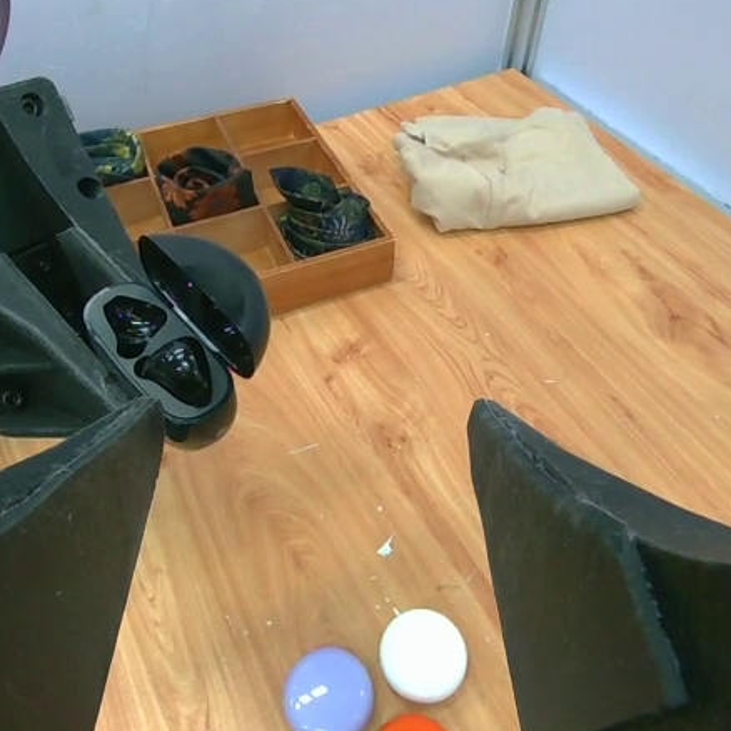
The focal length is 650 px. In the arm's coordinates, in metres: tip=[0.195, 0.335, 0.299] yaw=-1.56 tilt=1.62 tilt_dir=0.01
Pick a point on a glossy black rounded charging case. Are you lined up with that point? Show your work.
Glossy black rounded charging case: at (177, 334)
Going straight down, the gripper lands at: (324, 709)
Offset right in the picture: about -0.034 m
Offset up in the picture: about 0.022 m
Picture right, in the arm's axes = (cos(yaw), sin(yaw)) = (cos(-1.56), sin(-1.56)) = (0.011, -1.000)
Picture up, in the arm's axes = (-sin(yaw), cos(yaw)) = (1.000, 0.011)
Move = offset right * picture right + offset up * picture up = -0.034 * (0.011, -1.000) + 0.022 * (1.000, 0.011) = (0.022, 0.034) m
Target = tip + move = (0.195, 0.335) + (0.022, 0.034) = (0.217, 0.369) m
Length of the move = sqrt(0.022^2 + 0.034^2) = 0.040 m
Lined up (within 0.02 m)? 0.040 >= 0.02, so no
